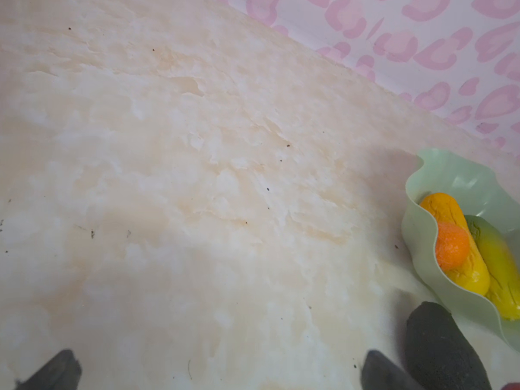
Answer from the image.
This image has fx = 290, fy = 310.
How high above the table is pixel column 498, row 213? 4.4 cm.
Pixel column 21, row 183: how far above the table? 0.0 cm.
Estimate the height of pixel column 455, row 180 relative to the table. 4.3 cm.
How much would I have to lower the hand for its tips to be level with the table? 12.0 cm.
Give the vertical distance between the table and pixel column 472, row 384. 5.5 cm.
